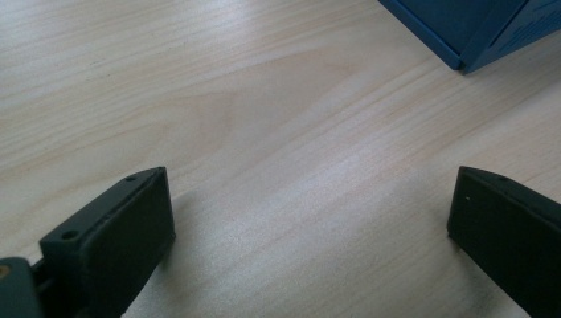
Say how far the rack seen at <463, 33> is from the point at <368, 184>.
7.6 cm

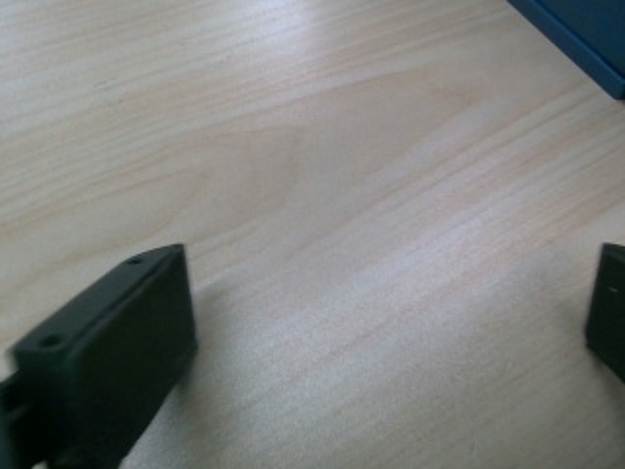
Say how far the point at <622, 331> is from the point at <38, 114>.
16.3 cm

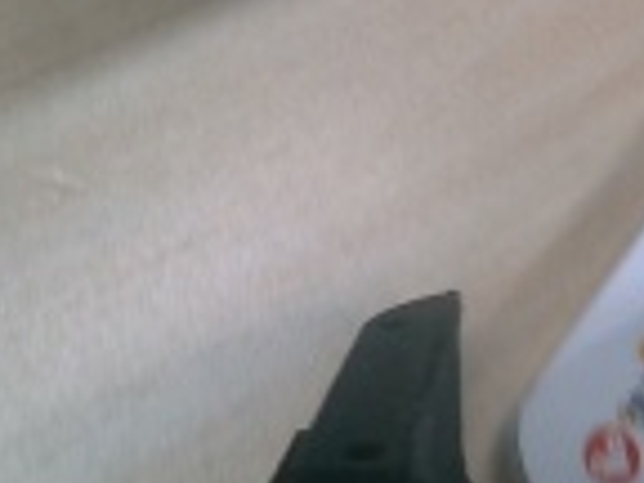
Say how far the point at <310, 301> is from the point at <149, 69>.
3.3 cm

